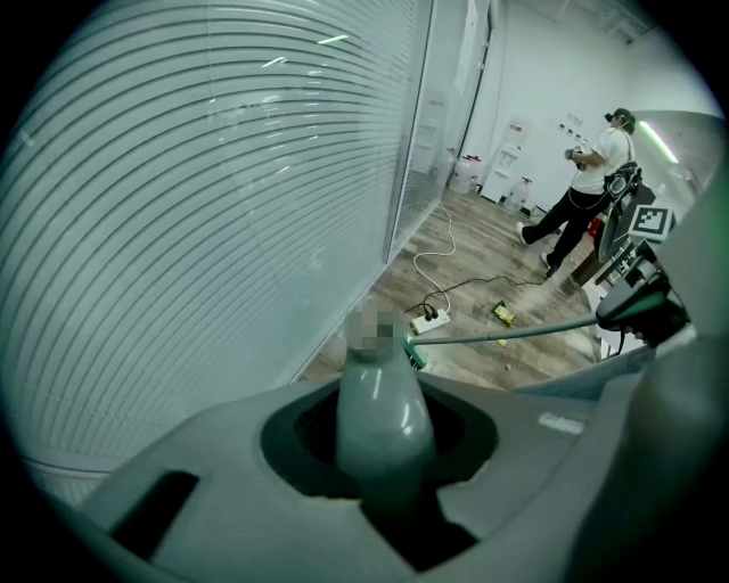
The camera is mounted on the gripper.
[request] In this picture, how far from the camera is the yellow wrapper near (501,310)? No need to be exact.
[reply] 0.88 m.
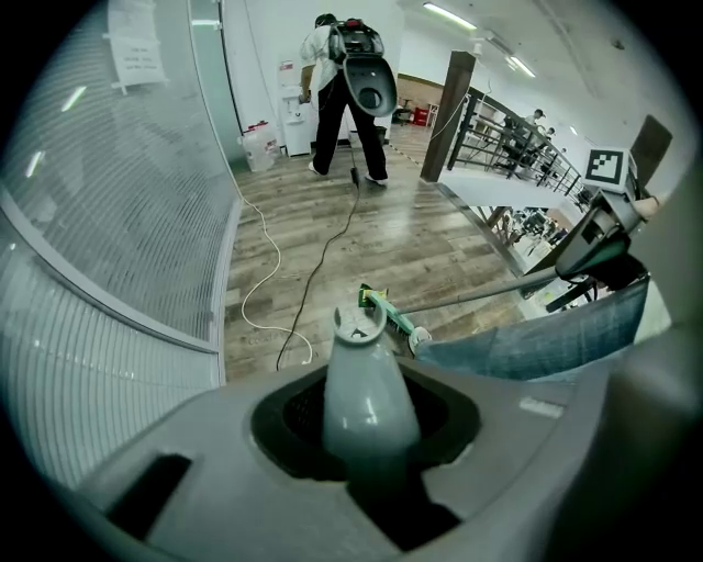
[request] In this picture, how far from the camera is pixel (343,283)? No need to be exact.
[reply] 0.85 m.
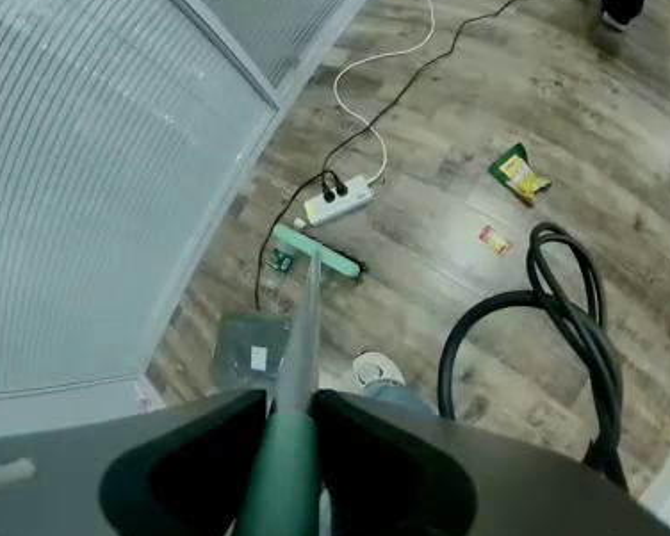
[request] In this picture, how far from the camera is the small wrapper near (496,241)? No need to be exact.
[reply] 0.65 m.
